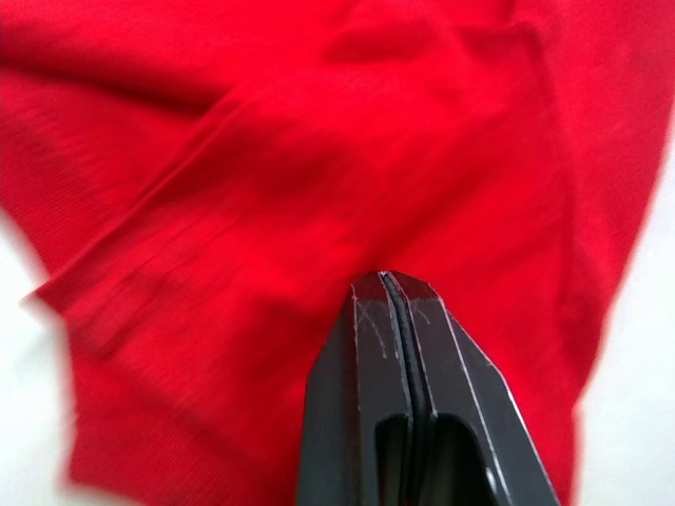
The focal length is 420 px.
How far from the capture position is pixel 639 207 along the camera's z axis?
0.369 ft

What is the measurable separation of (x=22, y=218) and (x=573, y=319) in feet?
0.42

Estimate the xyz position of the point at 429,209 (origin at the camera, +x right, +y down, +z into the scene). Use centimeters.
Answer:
(2.2, -1.0, 9.8)

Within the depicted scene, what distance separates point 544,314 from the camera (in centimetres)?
9.9

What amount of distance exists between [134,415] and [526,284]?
92 mm

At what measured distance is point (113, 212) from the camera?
3.57 inches

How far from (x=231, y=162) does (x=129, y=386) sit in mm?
50

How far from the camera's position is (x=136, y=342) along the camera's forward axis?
8.4cm

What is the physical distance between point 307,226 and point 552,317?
0.06 meters

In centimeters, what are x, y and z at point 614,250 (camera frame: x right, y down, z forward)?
(7.1, 0.0, 10.6)

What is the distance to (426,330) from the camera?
6.8 cm

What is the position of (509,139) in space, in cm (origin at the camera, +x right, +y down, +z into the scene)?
(4.4, -2.8, 10.4)

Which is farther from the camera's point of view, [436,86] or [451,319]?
[436,86]

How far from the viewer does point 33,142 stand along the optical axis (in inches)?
3.62

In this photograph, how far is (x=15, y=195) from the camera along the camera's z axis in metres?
0.09

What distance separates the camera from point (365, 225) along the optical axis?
9.4 centimetres

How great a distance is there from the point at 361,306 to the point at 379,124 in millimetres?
45

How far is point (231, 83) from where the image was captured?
0.303 feet

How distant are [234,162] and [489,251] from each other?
0.207 ft
